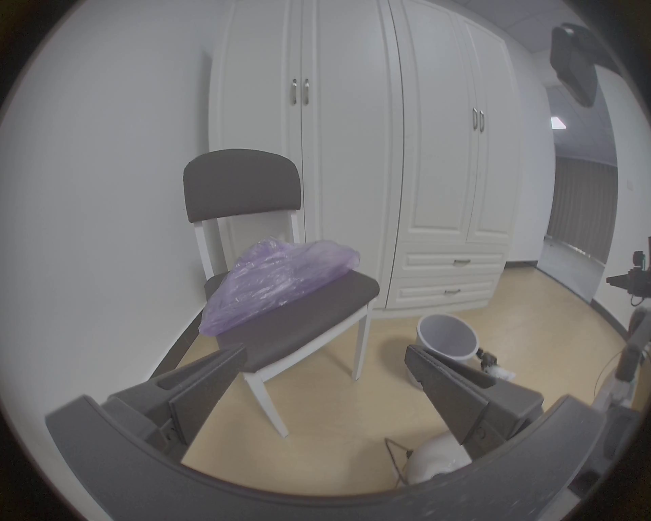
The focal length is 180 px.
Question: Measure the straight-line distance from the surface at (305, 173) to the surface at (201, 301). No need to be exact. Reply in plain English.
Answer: Straight line: 90 cm.

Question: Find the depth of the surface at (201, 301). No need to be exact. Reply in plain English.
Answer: The camera is 88 cm from the surface at (201, 301).

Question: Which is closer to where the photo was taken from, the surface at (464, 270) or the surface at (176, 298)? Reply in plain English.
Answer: Closer: the surface at (176, 298)

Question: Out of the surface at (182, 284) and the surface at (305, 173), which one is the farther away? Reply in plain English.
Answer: The surface at (182, 284) is further away.

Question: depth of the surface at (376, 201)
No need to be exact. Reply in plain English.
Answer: Around 68 cm.

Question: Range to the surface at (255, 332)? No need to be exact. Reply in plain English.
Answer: 27 cm.

